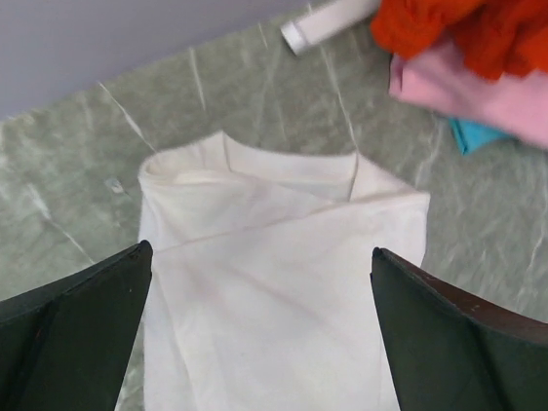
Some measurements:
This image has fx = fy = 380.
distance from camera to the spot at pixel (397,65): 0.43 m
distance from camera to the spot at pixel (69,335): 0.09 m
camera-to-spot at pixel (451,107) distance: 0.43 m
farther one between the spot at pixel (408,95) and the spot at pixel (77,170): the spot at pixel (408,95)
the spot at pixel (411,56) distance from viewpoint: 0.33 m
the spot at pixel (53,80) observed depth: 0.30 m
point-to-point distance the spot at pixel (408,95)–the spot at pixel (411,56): 0.11 m
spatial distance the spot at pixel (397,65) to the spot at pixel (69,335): 0.43 m
